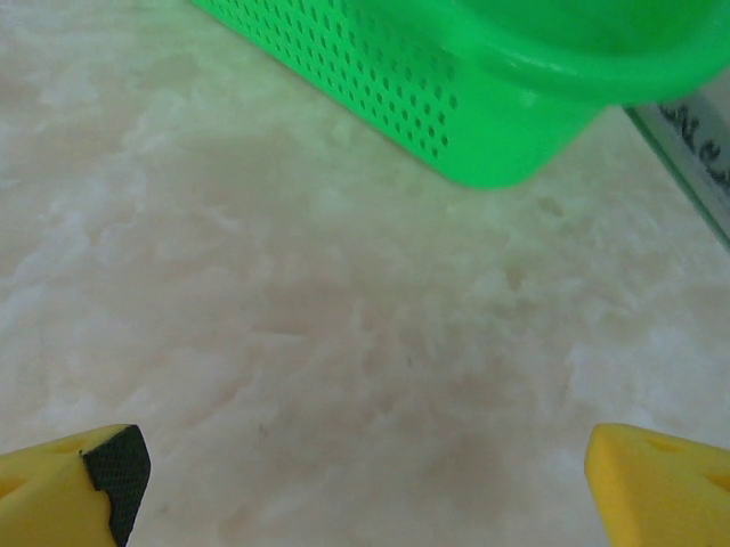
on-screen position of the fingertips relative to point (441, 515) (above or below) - Above
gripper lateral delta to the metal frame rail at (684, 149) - 19.0 cm to the right
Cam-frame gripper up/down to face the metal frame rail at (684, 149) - Up
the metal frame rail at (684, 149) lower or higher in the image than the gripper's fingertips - Higher
